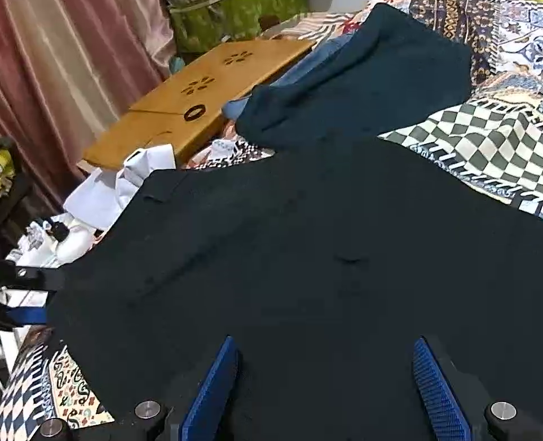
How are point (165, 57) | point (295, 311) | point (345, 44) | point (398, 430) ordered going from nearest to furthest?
point (398, 430) < point (295, 311) < point (345, 44) < point (165, 57)

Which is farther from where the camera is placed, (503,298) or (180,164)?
(180,164)

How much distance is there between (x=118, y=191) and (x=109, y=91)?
3.959 ft

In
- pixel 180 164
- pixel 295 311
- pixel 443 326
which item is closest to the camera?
pixel 443 326

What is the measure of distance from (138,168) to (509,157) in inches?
19.41

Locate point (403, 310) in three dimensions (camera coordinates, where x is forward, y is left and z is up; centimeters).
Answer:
(13.1, -5.3, -3.6)

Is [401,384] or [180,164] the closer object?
[401,384]

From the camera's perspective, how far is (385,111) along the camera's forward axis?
0.38 metres

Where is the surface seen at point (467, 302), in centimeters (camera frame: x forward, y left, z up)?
(12.6, -8.1, -3.3)

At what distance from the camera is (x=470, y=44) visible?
48.6 centimetres

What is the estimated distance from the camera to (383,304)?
136 millimetres

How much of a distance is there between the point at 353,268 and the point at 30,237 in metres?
0.81

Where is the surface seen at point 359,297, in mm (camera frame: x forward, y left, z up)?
(143, -37, -33)

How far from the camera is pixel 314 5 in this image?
1.55 meters

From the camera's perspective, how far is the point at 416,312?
12.9cm

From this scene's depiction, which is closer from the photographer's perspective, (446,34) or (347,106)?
(347,106)

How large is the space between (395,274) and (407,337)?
1.31 inches

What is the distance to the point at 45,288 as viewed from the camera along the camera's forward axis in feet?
0.71

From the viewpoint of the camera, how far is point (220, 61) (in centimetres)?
80.9

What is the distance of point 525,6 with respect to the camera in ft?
1.53

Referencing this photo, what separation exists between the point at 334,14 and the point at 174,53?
1007 mm

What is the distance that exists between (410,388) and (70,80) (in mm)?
1682

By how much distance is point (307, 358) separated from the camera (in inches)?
4.89
